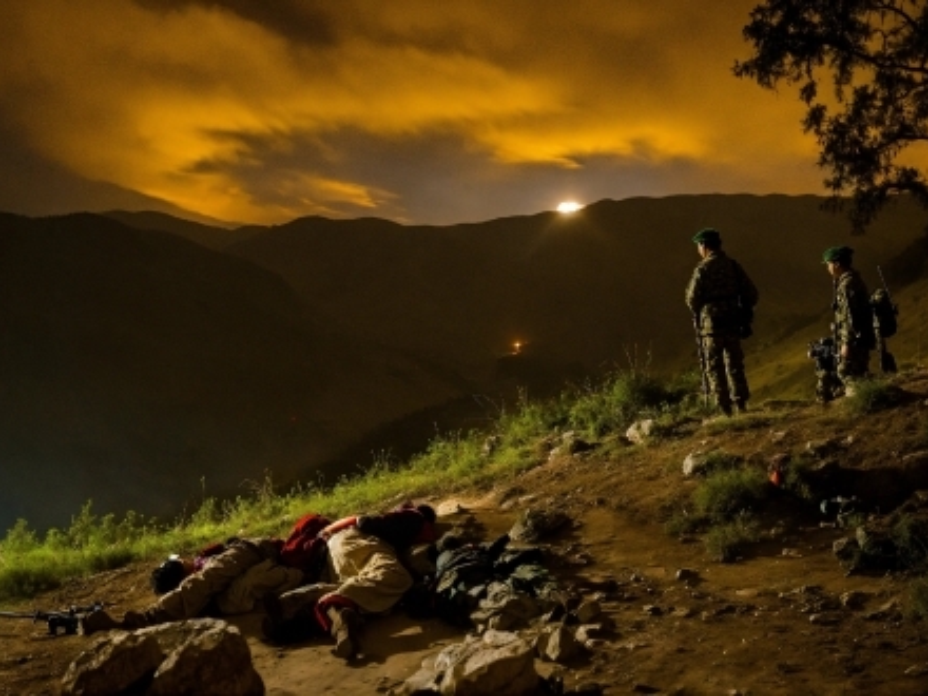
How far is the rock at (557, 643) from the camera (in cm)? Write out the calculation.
Opposite edges: (535, 645), (583, 645)
Physical size: about 28.4 cm
Apparent size = 583 - 535 = 48 px
Focal length: about 710 px
Depth = focal length * physical size / apparent size = 710 * 28.4 / 48 = 420.1 cm
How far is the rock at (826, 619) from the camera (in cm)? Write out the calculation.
Opposite edges: (808, 619), (841, 619)
Physical size: about 19.8 cm
Apparent size = 841 - 808 = 33 px
Depth = focal length * physical size / apparent size = 710 * 19.8 / 33 = 426.0 cm
